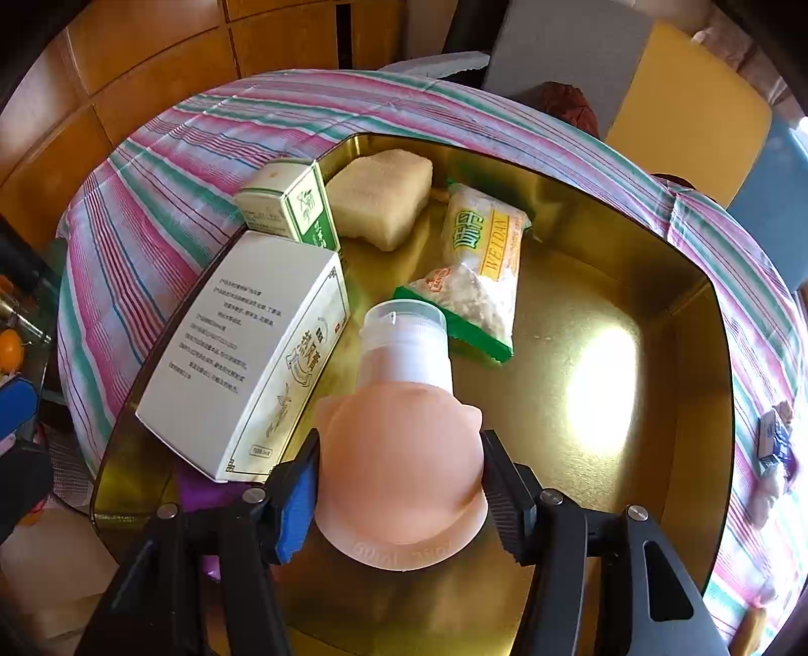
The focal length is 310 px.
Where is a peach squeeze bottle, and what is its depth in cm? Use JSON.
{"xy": [404, 404], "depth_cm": 9.6}
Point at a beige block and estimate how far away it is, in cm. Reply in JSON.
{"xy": [384, 197], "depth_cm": 15.0}
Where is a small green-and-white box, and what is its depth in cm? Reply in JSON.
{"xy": [288, 207], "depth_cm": 11.4}
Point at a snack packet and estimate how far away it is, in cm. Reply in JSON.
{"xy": [480, 268], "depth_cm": 13.8}
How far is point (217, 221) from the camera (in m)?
0.206
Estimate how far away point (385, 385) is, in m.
0.101
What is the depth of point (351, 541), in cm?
9.0
